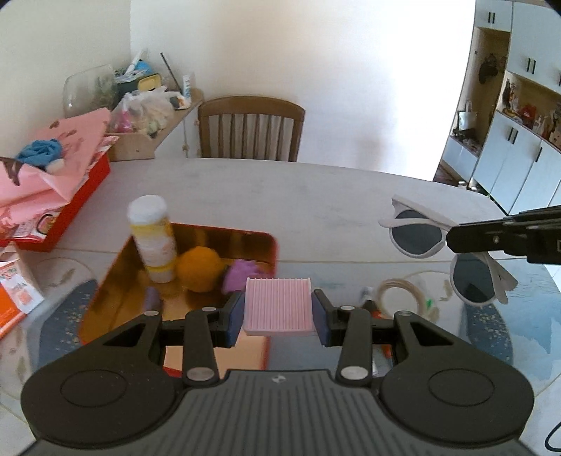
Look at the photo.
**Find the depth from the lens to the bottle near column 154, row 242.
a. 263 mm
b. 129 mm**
a. 263 mm

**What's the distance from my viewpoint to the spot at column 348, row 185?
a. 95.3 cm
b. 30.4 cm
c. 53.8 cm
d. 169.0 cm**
c. 53.8 cm

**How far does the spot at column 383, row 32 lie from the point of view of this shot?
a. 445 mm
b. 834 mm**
b. 834 mm

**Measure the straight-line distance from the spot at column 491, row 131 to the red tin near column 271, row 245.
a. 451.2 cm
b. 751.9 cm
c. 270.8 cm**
c. 270.8 cm

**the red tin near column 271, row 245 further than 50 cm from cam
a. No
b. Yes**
a. No

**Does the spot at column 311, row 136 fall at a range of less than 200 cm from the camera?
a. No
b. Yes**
b. Yes

